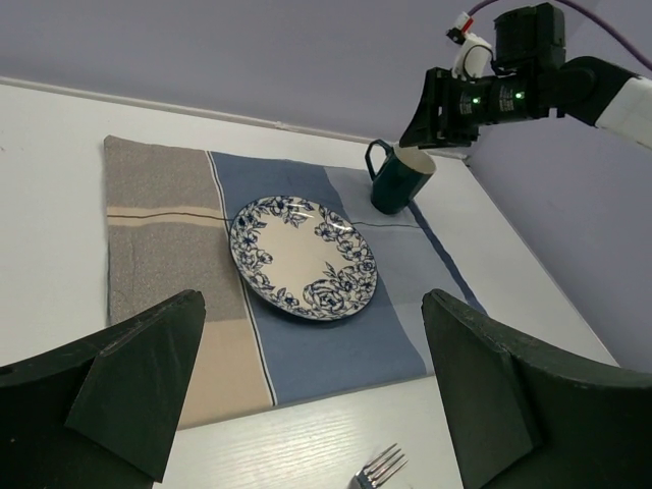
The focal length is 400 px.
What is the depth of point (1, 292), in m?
0.373
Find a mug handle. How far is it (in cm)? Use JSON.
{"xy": [388, 148], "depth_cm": 68.2}
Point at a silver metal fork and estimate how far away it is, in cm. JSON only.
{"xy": [377, 473], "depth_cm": 41.3}
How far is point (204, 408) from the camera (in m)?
0.381
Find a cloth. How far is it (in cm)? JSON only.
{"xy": [173, 198], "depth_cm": 53.1}
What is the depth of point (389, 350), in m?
0.518
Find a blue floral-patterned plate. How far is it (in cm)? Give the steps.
Pixel: (297, 252)
Opposite edges: (233, 219), (371, 296)
Size in pixels = sqrt((371 - 233)^2 + (296 - 219)^2) = 158 px
Physical size ≈ 21.4 cm
Depth = focal length * physical size / size in pixels = 400 * 21.4 / 158 = 54.2 cm
